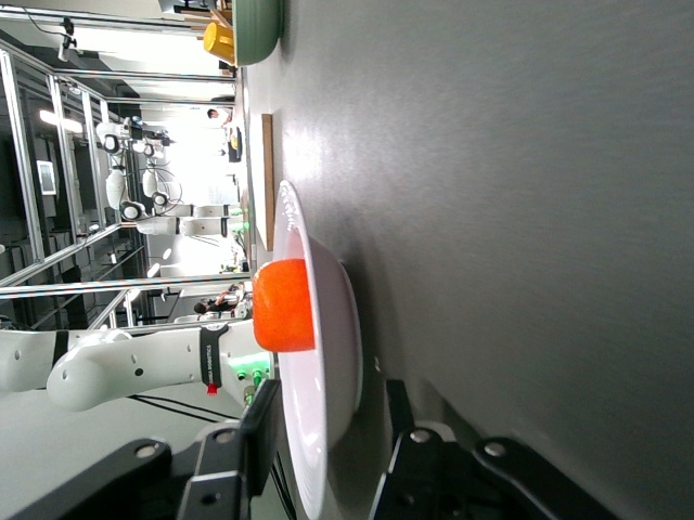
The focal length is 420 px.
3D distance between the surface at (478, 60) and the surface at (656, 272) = 7.8 cm
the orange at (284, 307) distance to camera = 26.8 cm
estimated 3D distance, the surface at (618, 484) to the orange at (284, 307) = 21.0 cm
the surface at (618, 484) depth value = 8.2 cm
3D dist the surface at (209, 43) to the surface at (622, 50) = 102.7 cm
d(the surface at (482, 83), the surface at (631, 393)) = 8.7 cm
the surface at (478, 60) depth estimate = 12.0 cm
